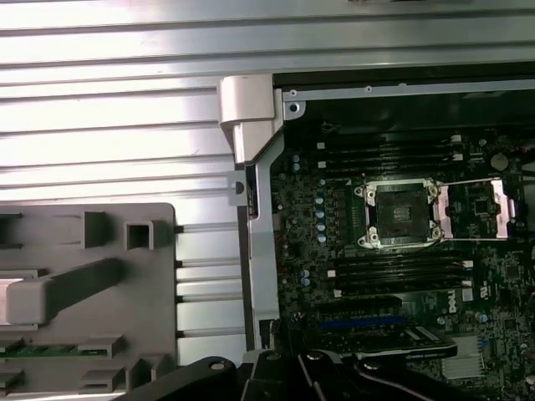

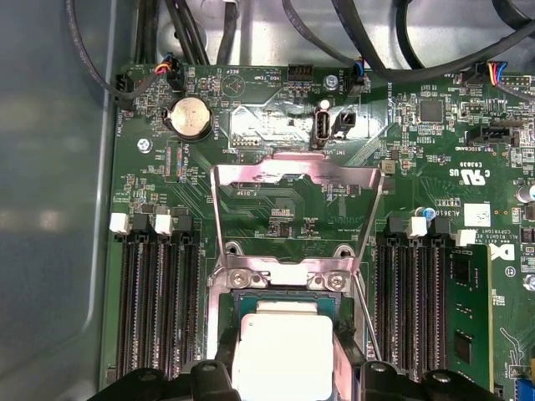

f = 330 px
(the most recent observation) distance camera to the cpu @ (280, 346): 0.152 m
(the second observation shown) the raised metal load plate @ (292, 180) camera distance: 0.168 m
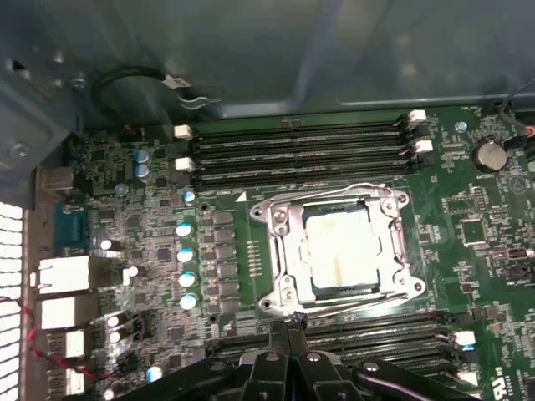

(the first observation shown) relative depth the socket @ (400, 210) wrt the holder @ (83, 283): 0.066 m
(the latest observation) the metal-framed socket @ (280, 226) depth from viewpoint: 0.204 m
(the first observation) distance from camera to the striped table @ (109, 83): 0.381 m
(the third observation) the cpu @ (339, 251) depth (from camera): 0.200 m
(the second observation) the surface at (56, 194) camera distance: 0.131 m
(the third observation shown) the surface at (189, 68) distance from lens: 0.167 m
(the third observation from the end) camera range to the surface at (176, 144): 0.380 m
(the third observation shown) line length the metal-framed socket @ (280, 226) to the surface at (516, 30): 0.157 m
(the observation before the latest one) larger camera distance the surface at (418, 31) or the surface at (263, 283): The surface at (418, 31)
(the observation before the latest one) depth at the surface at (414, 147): 0.169 m
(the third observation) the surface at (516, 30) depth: 0.160 m
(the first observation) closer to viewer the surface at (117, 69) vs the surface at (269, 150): The surface at (269, 150)
